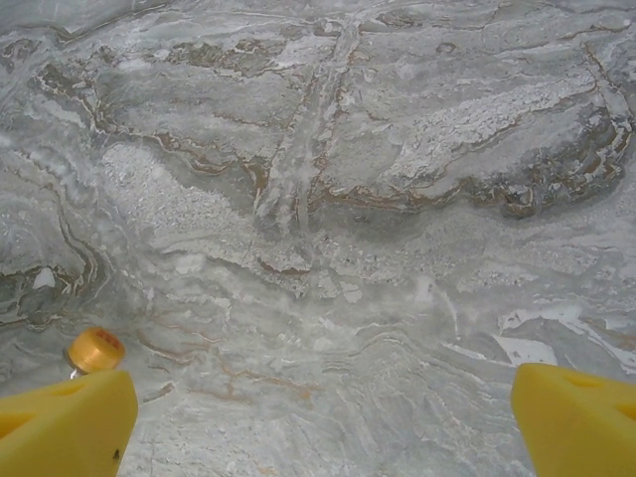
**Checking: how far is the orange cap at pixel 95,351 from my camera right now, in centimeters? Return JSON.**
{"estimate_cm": 23.1}

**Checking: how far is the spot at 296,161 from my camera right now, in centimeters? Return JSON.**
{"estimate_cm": 30.1}

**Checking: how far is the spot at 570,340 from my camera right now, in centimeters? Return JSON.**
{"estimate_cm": 21.8}

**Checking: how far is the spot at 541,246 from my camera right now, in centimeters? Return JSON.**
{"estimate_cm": 23.8}

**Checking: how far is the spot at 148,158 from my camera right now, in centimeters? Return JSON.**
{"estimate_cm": 33.7}

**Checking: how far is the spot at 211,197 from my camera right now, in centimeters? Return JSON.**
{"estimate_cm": 30.8}

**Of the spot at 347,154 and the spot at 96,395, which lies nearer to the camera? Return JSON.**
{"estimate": "spot at 96,395"}

